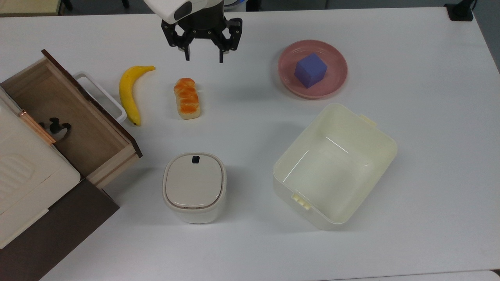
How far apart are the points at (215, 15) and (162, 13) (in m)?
0.100
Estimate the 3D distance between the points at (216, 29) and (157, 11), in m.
0.139
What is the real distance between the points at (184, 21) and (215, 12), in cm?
5.7
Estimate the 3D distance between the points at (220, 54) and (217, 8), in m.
0.129
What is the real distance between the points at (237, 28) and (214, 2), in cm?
9.1
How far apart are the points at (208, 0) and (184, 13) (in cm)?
4.0
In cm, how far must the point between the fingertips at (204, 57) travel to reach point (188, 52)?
3.2
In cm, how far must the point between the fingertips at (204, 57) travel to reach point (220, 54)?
4.4
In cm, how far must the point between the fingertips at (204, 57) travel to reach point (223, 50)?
5.8
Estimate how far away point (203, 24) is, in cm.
56.1
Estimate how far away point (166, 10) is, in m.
0.482
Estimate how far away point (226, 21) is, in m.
0.606
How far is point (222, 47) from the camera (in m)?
0.650
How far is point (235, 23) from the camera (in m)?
0.609
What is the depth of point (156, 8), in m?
0.486
